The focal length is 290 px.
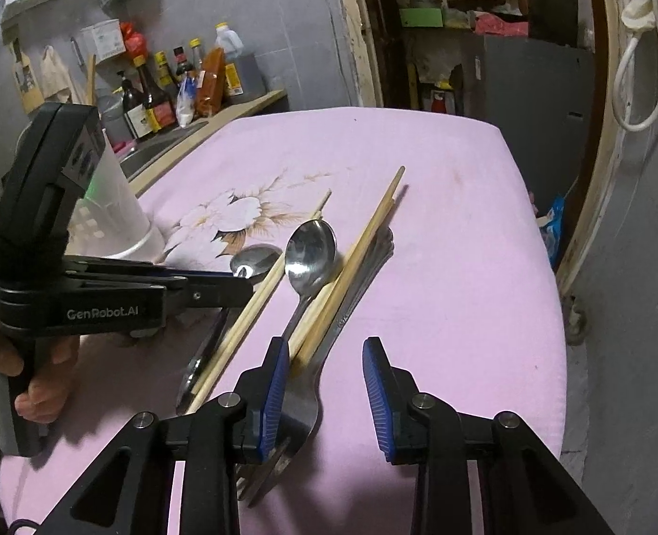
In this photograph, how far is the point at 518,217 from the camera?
0.183 m

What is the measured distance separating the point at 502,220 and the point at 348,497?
0.196m

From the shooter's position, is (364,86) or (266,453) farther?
(364,86)

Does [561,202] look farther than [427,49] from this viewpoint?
No

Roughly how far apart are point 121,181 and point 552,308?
12.96 inches

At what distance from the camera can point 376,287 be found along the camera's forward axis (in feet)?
0.545

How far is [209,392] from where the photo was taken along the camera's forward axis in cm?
14.0

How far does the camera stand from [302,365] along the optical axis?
133 mm

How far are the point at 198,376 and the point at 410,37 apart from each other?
2008 millimetres

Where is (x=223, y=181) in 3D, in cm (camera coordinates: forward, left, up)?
(31.3, 12.3, 10.1)

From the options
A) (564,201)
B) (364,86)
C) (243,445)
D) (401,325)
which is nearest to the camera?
(243,445)

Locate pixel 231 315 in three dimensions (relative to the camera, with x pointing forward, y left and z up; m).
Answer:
(0.176, 0.062, -0.030)

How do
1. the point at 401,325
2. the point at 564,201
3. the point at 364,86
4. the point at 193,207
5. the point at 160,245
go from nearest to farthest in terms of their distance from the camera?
1. the point at 401,325
2. the point at 160,245
3. the point at 193,207
4. the point at 364,86
5. the point at 564,201

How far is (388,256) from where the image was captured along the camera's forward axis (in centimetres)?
18.1

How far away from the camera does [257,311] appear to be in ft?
0.568

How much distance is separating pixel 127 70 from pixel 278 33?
493 mm

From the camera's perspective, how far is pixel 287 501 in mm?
93

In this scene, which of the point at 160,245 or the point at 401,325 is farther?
the point at 160,245

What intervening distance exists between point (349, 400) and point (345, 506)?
50 mm

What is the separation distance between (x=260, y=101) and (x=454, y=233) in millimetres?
655

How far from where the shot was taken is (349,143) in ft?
1.032

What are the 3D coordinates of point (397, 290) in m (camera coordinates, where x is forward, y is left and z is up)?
(0.161, -0.039, -0.013)

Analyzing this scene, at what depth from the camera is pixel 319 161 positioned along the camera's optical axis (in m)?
0.295
